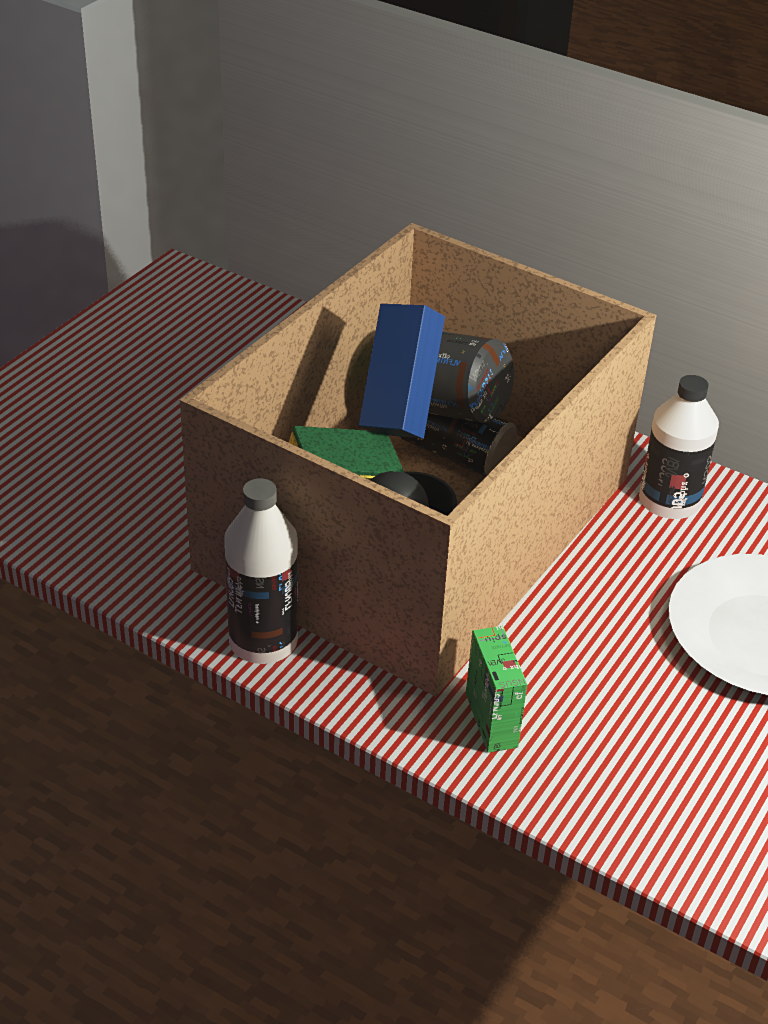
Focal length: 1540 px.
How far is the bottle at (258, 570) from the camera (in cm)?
143.0
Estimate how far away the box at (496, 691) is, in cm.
142.7
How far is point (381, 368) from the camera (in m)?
1.522
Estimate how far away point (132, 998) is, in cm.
220.3
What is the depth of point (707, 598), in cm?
157.4
